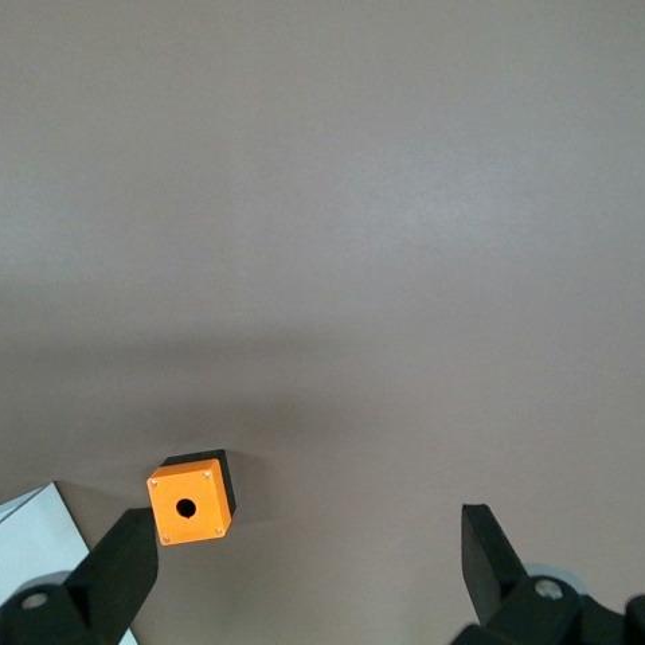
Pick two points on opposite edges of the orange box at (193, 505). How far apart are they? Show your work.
Real size ≈ 9.3 cm
Edges: (183, 456), (200, 539)
Apparent size = sqrt((200 - 183)^2 + (539 - 456)^2) = 85 px
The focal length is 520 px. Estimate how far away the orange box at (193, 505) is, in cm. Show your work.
Depth = focal length * real size / apparent size = 520 * 9.3 / 85 = 56.9 cm
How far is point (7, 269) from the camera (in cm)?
58.8
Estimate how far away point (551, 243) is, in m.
0.579
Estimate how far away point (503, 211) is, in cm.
57.5
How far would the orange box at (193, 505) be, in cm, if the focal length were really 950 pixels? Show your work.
Depth = focal length * real size / apparent size = 950 * 9.3 / 85 = 103.9 cm
